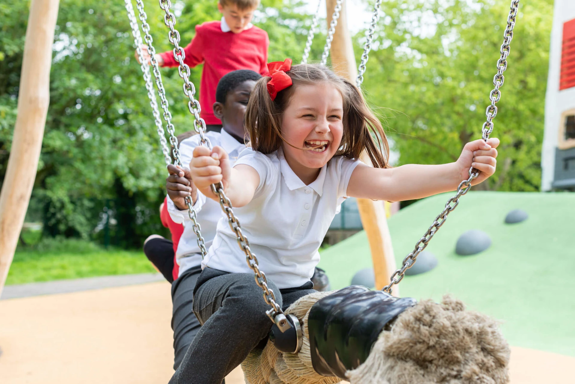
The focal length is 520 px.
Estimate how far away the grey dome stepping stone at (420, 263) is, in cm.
608.6
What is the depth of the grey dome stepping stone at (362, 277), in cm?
580.9
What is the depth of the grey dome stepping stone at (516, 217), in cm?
685.2
